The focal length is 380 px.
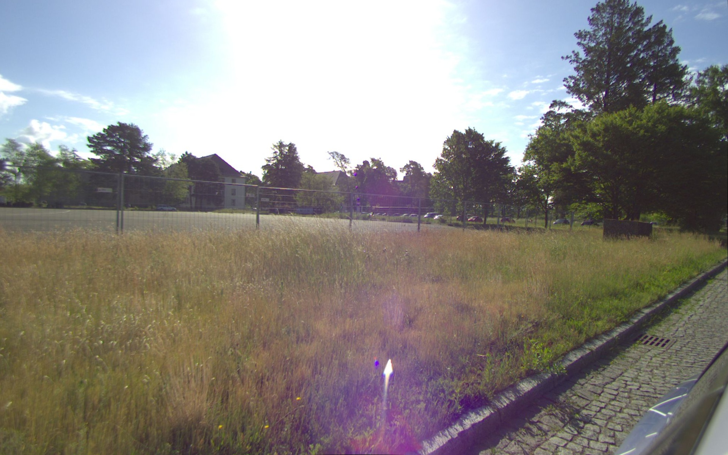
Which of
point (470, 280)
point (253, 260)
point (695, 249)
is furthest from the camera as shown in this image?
point (695, 249)

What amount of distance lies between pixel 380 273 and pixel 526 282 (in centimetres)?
238

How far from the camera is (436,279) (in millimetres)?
7029

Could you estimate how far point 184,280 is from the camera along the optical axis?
4.77 metres

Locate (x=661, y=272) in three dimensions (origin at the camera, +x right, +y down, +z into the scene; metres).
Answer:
(7.38, 1.17, 9.18)

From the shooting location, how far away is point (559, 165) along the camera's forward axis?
111ft

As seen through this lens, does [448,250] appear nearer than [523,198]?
Yes

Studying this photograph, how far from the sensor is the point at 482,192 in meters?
44.8

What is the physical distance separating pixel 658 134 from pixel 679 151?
331 centimetres

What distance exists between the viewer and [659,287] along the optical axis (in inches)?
295

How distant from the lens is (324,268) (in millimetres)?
5951

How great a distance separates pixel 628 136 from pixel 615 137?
204 cm

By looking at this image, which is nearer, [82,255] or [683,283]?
[82,255]

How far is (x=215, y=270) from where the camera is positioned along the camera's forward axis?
5.52 m

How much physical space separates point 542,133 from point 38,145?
92.8m

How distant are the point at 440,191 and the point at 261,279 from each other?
43631mm

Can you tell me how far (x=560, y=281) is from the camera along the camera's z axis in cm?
658

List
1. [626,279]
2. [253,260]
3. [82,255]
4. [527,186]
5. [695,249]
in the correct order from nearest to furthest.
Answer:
[82,255], [253,260], [626,279], [695,249], [527,186]

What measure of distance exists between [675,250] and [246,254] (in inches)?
516

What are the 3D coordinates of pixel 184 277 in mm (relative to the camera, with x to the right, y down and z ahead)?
(-2388, 716, 5136)

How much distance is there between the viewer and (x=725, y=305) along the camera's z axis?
7310 millimetres

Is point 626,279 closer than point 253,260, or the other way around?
point 253,260

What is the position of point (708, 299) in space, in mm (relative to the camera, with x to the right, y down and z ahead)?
(7248, 1531, 7813)
